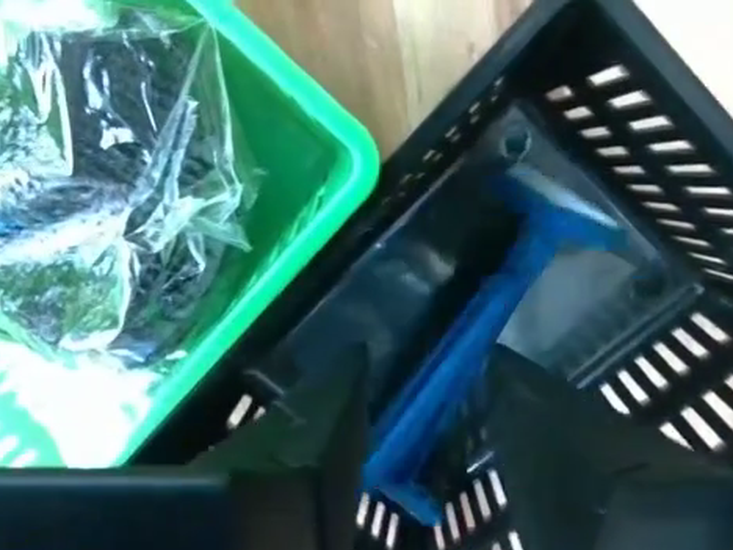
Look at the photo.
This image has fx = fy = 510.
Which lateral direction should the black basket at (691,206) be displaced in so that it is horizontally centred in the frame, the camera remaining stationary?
Left.
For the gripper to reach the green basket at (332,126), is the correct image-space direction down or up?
Up.
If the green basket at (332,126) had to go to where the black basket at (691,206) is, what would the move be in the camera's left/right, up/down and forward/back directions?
Right by 8.3 cm / down by 1.0 cm / forward by 2.8 cm.
